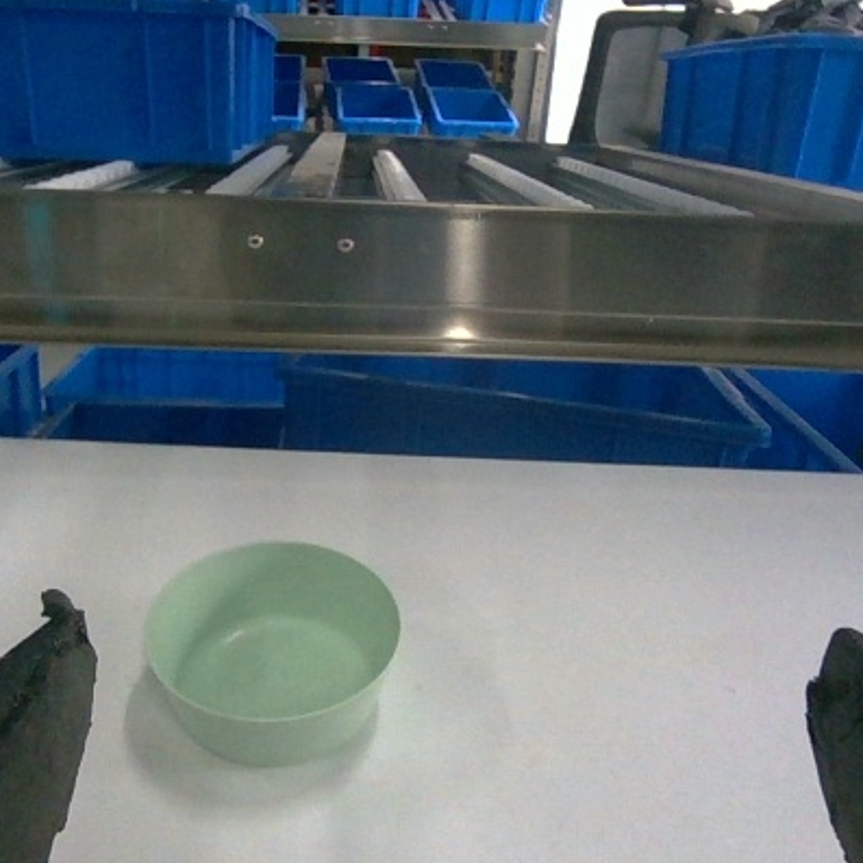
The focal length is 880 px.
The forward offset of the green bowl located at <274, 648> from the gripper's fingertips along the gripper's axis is 26.4 cm.
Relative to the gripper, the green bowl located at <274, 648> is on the left.
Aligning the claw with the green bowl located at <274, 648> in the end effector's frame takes 6.7 cm to the left and 24.6 cm down.
